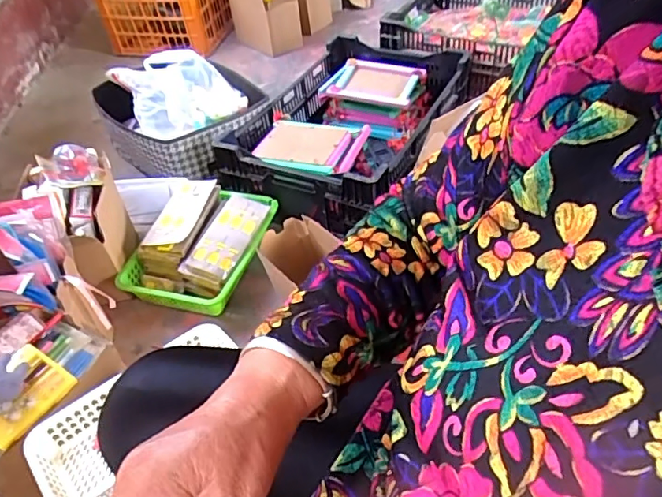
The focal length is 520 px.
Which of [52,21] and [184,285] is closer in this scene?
[184,285]

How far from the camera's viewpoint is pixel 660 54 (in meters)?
0.178

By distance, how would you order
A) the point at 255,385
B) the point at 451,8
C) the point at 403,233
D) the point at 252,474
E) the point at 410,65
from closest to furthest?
the point at 252,474, the point at 255,385, the point at 403,233, the point at 410,65, the point at 451,8

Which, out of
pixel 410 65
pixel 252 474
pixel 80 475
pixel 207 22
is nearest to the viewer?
pixel 252 474

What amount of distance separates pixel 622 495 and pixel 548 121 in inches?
5.73

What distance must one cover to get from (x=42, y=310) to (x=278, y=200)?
0.547 m

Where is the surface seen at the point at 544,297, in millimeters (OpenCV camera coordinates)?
(91, 21, 220)

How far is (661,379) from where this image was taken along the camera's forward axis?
0.164 metres

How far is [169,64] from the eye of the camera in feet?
4.593

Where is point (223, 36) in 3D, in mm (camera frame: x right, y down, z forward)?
(-439, -862, 2176)

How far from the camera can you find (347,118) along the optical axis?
1470 millimetres

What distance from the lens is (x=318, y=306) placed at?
312 millimetres

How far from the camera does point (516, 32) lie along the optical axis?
4.900 ft

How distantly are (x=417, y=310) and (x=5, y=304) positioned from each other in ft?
2.195

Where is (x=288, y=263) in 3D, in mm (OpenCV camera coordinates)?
(-80, 30, 992)

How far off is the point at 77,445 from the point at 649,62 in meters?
0.724

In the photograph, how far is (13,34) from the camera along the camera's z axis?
1997 millimetres

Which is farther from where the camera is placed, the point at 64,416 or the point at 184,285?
the point at 184,285

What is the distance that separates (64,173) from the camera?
1020mm

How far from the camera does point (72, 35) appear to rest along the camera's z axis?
2406mm

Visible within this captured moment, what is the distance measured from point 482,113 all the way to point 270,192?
3.043 feet

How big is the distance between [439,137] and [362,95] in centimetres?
45.7

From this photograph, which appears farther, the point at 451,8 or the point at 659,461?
the point at 451,8
